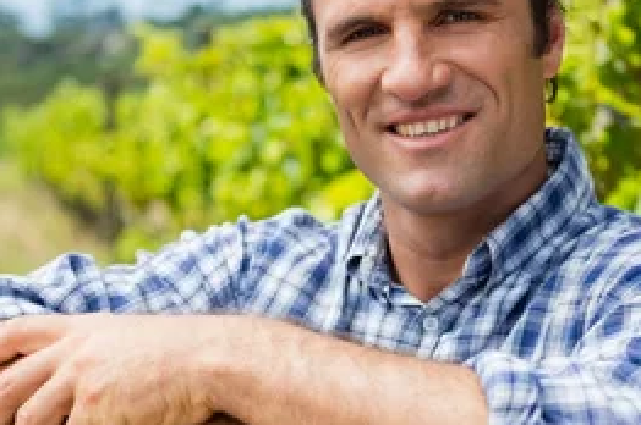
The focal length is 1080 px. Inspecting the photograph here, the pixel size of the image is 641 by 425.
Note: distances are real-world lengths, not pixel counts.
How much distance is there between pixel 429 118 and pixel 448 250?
206mm

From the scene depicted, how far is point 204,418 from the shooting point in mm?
1230

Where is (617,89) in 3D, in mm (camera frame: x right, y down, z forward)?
(827, -341, 3043)

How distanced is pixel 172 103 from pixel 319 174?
3.84 metres

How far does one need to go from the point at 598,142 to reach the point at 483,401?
190 centimetres

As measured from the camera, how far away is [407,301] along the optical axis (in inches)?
65.7

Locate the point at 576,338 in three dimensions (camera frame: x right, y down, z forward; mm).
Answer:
(350, 172, 1466)

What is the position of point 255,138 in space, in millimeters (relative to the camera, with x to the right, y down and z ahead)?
(-362, -413, 6155)

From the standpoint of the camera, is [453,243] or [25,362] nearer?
[25,362]

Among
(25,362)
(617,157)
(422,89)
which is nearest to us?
(25,362)

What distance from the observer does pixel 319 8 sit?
5.63 ft

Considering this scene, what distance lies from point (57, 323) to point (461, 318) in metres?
0.59

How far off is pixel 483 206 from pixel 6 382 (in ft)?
2.40

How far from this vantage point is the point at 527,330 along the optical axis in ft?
4.96

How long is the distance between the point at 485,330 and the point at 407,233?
0.69 feet

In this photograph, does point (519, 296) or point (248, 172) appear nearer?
point (519, 296)

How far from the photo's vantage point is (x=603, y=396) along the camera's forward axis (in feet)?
3.66

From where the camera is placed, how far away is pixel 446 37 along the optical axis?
1.59 metres

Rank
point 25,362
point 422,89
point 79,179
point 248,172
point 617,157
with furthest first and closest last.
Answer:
point 79,179, point 248,172, point 617,157, point 422,89, point 25,362

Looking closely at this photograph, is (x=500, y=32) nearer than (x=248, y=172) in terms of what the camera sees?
Yes

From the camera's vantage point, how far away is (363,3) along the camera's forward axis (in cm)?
160

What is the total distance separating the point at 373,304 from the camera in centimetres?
172

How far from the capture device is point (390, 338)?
168 cm
